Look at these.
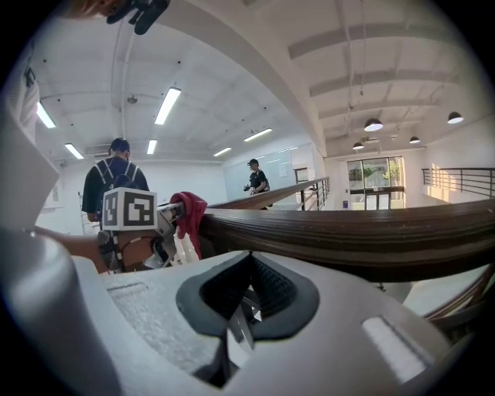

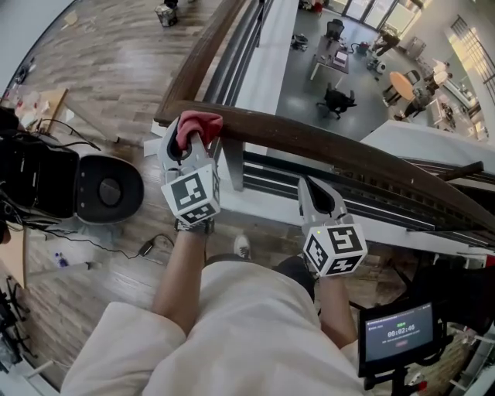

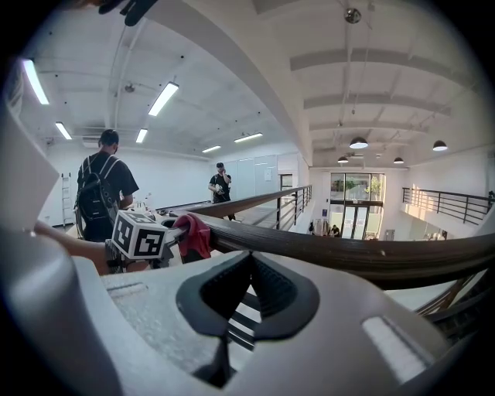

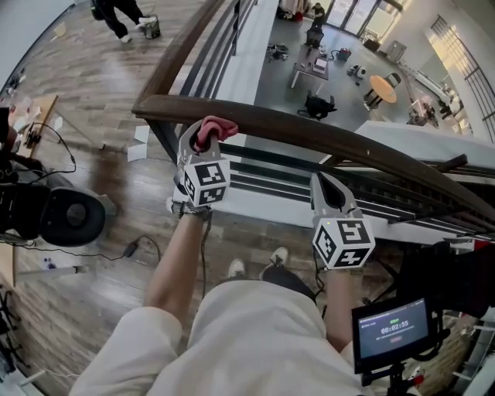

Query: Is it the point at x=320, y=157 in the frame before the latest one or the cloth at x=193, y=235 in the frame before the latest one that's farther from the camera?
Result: the point at x=320, y=157 in the frame before the latest one
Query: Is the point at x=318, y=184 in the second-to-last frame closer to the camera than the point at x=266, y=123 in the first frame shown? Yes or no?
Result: no
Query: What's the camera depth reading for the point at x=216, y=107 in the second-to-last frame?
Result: 3.27m
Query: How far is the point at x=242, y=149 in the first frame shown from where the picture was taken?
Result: 5.92m
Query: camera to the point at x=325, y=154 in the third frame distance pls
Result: 6.13m
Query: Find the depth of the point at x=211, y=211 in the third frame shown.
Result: 0.61m
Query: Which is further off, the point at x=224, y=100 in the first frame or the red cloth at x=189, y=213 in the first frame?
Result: the point at x=224, y=100 in the first frame
